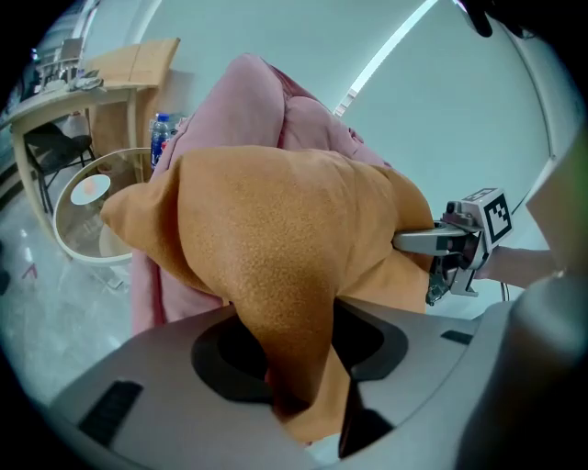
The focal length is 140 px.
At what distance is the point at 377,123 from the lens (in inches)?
19.28

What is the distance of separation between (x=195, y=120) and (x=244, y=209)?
0.502 ft

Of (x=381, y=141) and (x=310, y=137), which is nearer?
(x=310, y=137)

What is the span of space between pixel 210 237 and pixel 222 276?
21 mm

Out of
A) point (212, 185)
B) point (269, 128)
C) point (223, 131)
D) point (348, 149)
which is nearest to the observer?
point (212, 185)

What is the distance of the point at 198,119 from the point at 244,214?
0.15 metres

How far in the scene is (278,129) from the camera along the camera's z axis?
0.700 ft

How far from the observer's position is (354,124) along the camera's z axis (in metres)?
0.52

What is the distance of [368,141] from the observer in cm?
55.2

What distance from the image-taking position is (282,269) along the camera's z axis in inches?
2.36

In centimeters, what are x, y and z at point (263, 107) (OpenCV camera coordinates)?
(-4.8, -18.5, 16.0)

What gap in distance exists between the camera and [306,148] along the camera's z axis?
0.25 metres

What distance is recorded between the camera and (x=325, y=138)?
25.4 cm

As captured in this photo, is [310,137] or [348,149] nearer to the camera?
[310,137]

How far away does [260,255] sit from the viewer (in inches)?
2.35

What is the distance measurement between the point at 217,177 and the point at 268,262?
51 mm

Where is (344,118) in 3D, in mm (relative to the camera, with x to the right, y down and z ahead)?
(223, -527, 512)
